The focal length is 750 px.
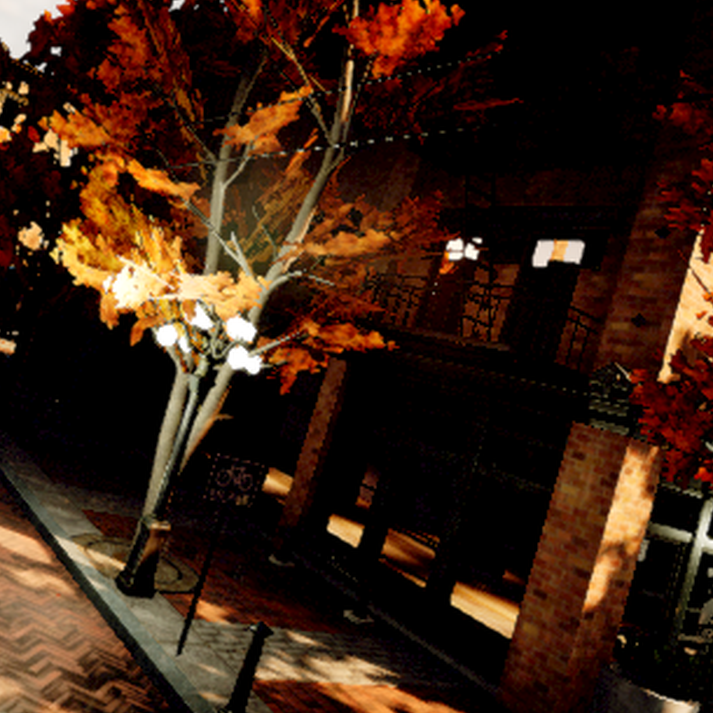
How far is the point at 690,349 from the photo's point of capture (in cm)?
975

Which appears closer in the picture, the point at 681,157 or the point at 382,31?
the point at 382,31

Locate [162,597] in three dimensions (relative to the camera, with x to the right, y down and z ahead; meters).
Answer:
(-2.37, 2.82, 8.89)

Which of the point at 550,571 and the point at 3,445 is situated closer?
the point at 550,571

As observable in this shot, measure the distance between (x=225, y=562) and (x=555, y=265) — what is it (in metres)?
9.60

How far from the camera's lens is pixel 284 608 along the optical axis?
10.3m

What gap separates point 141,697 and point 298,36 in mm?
7812

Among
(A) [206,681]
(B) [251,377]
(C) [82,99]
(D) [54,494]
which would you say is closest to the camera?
(A) [206,681]

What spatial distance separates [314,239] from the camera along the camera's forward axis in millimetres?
7788

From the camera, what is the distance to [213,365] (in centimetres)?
886

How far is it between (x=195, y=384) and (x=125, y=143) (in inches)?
167

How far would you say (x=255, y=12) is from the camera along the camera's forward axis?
927cm

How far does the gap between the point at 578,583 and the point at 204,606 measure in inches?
173

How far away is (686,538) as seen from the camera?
35.4ft

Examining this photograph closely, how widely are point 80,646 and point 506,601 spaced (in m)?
10.3

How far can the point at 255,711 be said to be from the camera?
6.95 m

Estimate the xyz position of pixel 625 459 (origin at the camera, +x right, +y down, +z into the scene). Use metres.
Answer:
(3.00, 1.13, 9.39)

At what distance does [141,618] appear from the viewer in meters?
8.03

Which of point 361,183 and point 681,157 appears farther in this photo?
point 361,183

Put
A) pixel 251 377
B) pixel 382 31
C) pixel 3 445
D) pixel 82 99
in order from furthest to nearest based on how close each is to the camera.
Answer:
pixel 251 377, pixel 3 445, pixel 82 99, pixel 382 31

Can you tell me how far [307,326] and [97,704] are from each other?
4081 mm

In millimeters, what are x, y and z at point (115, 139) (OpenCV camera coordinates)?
(-3294, -2967, 9528)

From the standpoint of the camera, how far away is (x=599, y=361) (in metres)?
9.99
